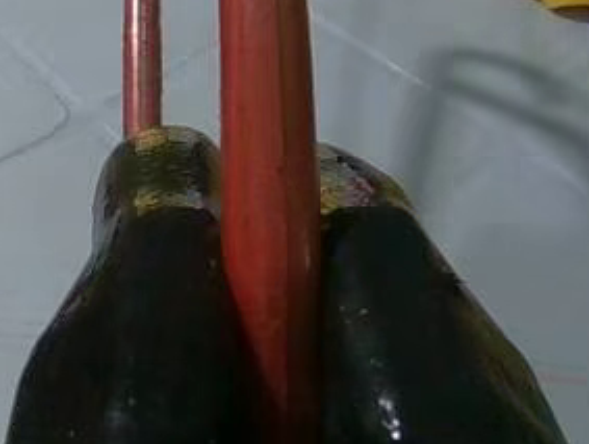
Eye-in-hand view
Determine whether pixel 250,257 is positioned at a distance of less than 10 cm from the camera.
yes

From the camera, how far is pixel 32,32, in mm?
328 mm

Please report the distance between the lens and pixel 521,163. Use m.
0.283 m

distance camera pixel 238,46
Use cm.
7.3 cm

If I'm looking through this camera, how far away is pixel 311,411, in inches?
2.6 in

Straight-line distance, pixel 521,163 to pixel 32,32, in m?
0.192 m

